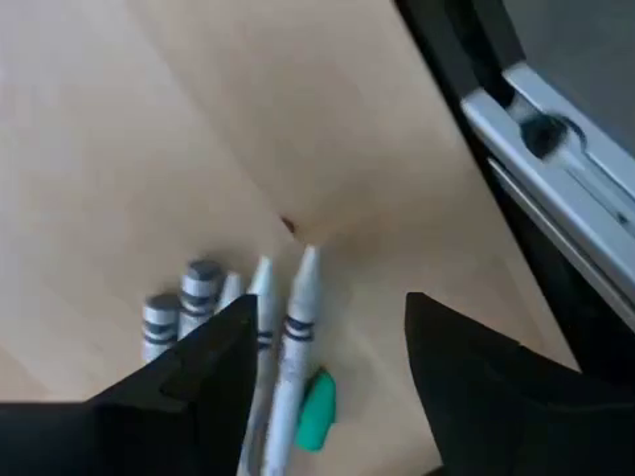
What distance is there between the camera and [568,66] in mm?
111

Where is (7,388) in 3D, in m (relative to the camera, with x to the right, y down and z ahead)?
(-0.092, 0.044, 0.121)

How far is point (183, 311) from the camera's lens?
11.7 cm

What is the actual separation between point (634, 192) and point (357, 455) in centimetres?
11.2

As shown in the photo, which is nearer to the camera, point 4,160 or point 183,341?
point 183,341

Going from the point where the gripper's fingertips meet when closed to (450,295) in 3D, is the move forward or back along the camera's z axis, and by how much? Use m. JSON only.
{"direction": "forward", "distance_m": 0.020}

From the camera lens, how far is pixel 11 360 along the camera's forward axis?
118mm

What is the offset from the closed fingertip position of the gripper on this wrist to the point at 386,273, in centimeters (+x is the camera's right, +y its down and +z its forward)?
(1.5, -1.0, 1.4)

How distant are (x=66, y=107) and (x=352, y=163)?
0.071 m

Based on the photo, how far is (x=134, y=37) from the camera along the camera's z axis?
0.315ft

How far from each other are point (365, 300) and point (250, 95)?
2.56 inches

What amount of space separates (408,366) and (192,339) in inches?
3.19

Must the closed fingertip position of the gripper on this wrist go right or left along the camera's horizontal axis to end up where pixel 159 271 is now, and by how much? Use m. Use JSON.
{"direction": "left", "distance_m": 0.048}

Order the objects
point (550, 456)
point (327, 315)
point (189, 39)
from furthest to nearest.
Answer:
point (327, 315) → point (189, 39) → point (550, 456)

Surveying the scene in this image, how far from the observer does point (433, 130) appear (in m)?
0.112

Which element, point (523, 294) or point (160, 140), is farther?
point (523, 294)

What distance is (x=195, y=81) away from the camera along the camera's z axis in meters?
0.101

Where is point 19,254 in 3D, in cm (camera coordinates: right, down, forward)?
(-7.9, 0.4, 10.9)

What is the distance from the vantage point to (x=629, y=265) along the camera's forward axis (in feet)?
0.299

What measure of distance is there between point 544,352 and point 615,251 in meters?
0.060

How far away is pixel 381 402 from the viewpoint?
0.457 ft

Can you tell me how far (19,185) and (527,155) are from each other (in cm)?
12.4

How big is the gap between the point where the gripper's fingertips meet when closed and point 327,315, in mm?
16

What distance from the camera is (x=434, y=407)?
0.294 ft

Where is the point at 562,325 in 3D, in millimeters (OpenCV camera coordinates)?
(77, 28, 138)

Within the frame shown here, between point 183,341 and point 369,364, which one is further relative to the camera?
point 369,364

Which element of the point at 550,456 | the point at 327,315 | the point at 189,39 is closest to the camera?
the point at 550,456
